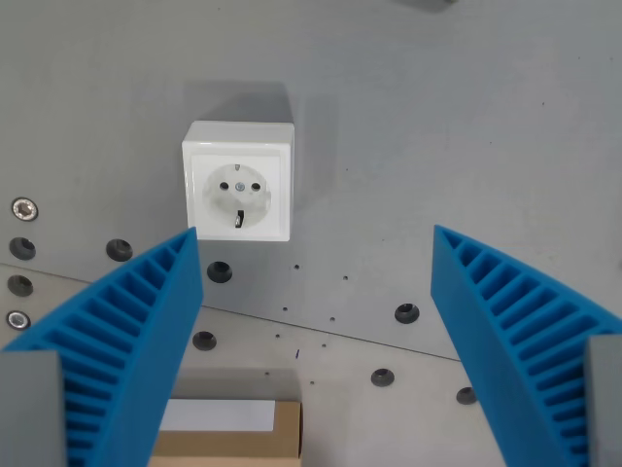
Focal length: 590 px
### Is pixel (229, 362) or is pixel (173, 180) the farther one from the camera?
pixel (229, 362)

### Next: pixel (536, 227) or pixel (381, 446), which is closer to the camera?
pixel (536, 227)

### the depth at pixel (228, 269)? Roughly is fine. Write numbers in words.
forty-two centimetres

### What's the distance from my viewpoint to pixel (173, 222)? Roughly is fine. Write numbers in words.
forty centimetres

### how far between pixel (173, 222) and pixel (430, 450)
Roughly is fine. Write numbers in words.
twenty-eight centimetres

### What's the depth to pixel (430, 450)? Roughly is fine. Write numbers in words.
forty-nine centimetres

